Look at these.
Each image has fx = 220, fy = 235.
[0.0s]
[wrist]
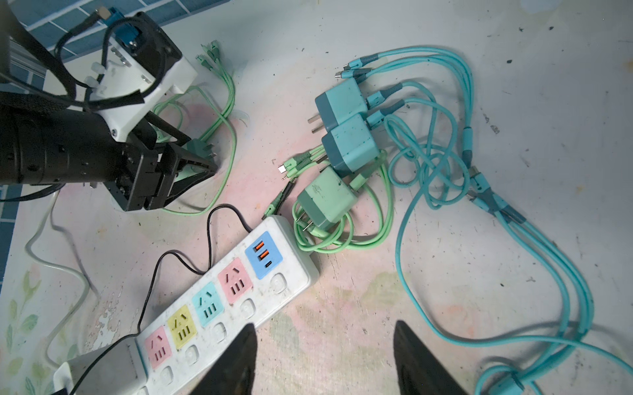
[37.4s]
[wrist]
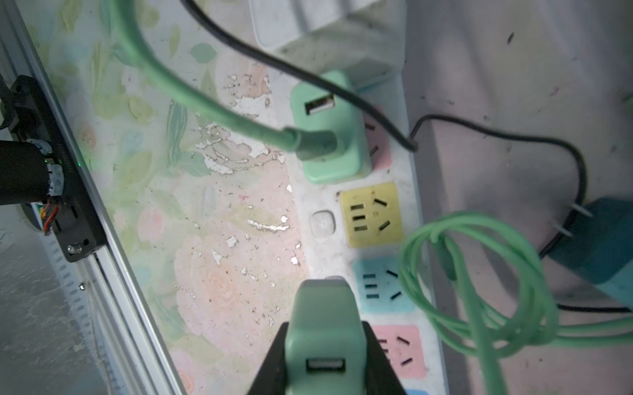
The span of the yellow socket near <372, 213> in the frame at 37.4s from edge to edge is 3.4 cm.
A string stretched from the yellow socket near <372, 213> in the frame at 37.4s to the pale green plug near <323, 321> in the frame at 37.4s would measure 7.5 cm.
